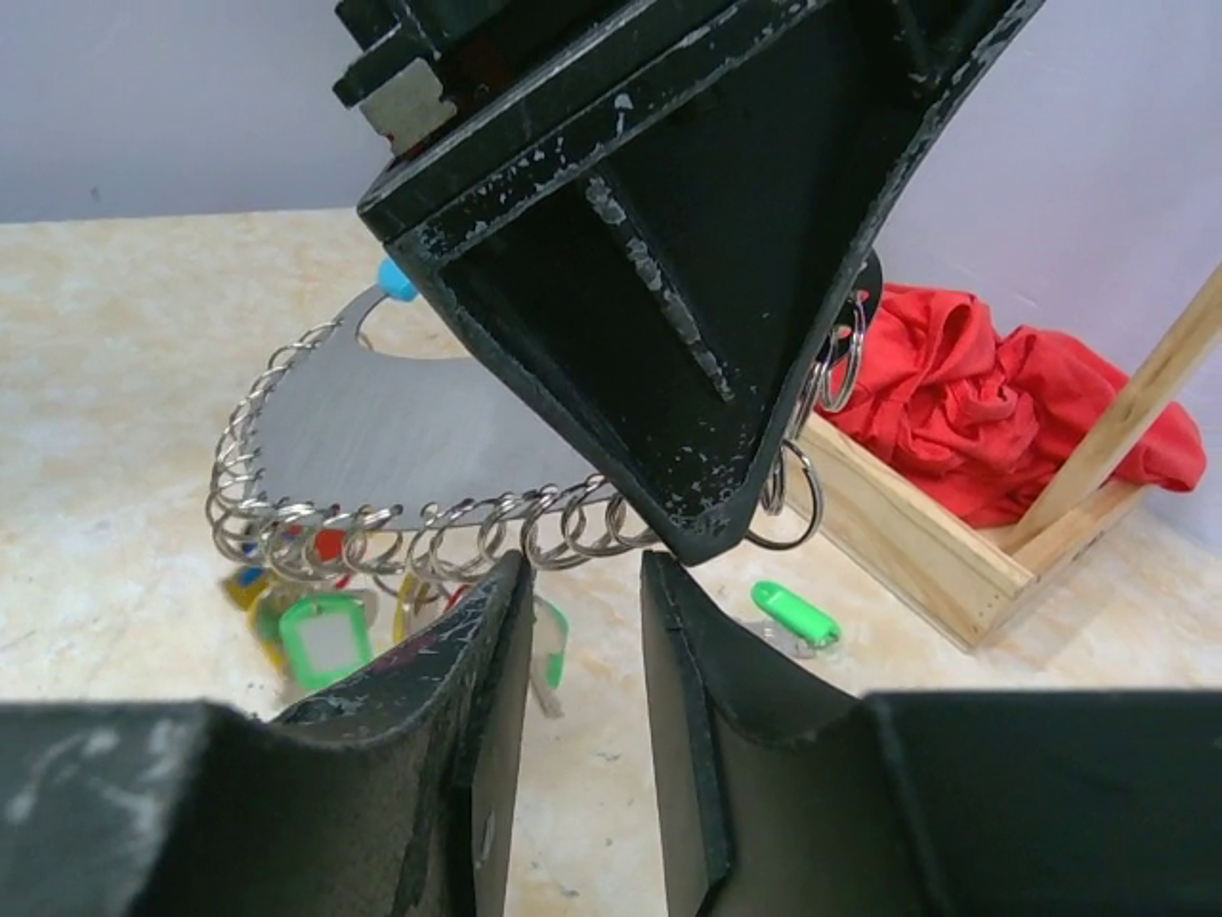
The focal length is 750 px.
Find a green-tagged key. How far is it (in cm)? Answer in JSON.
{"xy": [774, 600], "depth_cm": 37.7}
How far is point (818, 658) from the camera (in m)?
0.360
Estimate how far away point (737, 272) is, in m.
0.102
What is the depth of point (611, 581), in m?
0.369
